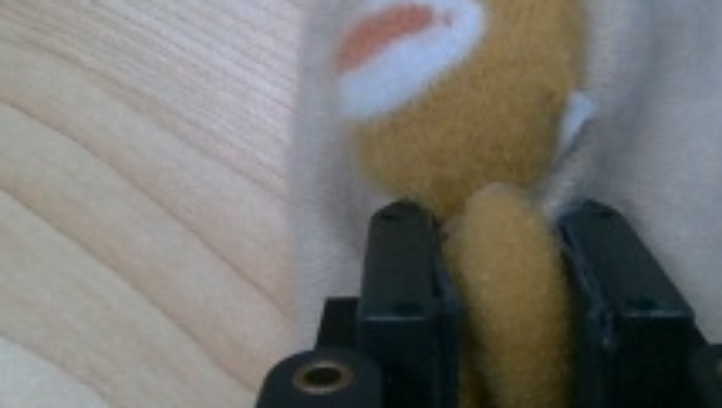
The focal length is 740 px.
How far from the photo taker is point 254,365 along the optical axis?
11.6cm

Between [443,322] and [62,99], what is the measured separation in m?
0.096

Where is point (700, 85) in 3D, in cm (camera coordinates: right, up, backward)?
(5.3, 1.8, -11.0)

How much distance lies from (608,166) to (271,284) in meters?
0.056

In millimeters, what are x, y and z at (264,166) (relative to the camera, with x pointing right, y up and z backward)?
(-16, 6, -129)

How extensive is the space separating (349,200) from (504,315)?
3.1 centimetres

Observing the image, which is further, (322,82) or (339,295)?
(322,82)

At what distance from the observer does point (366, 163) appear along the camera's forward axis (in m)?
0.103

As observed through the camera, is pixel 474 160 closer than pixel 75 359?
Yes

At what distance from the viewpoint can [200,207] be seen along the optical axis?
5.06 inches

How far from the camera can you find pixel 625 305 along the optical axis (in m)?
0.071

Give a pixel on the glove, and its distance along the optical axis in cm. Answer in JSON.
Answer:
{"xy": [710, 139], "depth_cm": 10.4}

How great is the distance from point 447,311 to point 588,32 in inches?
2.08

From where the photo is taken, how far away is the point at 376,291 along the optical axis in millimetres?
78

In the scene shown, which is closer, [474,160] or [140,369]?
[474,160]

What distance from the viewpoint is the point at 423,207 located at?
0.322 ft

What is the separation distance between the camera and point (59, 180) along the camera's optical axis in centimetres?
13.3

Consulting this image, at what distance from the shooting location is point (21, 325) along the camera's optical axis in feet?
0.401
